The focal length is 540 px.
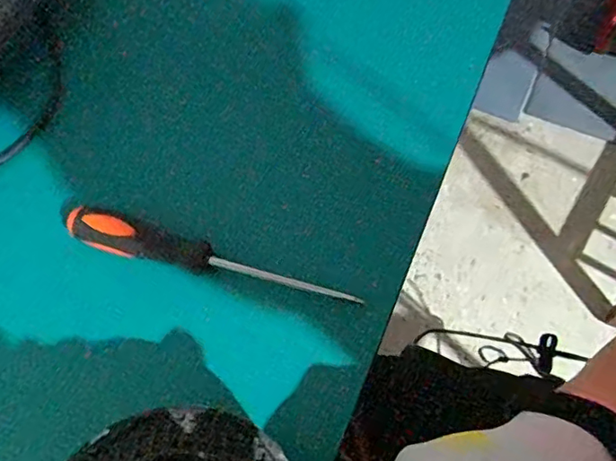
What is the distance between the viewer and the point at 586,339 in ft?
3.414

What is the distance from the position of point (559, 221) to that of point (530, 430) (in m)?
1.056

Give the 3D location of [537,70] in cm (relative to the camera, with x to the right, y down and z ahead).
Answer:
(56.5, -39.5, 132.9)

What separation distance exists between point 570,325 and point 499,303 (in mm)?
137

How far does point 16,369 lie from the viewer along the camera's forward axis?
327 millimetres

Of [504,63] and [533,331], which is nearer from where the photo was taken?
[533,331]

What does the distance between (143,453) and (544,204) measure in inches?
45.54

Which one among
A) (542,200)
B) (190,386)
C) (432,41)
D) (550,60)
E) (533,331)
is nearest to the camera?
(190,386)

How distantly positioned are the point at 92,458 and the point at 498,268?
0.998m

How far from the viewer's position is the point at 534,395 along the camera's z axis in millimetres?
466

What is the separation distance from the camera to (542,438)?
26.5 centimetres

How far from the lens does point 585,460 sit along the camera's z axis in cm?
25.6

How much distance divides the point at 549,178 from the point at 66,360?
118.2cm

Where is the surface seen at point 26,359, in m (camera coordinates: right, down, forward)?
(-0.172, 0.079, 0.329)

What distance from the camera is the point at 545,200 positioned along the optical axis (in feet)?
4.027

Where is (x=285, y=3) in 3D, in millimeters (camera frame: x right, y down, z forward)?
(-17, -170, 403)

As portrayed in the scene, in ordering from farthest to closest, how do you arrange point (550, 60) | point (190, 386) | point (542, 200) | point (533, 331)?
1. point (550, 60)
2. point (542, 200)
3. point (533, 331)
4. point (190, 386)

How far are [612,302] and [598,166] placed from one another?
34.2 centimetres

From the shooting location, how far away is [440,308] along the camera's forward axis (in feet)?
3.631

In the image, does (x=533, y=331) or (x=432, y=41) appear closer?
(x=432, y=41)

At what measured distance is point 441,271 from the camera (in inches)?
44.56

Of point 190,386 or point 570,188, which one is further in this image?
point 570,188

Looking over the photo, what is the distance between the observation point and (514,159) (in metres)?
1.268
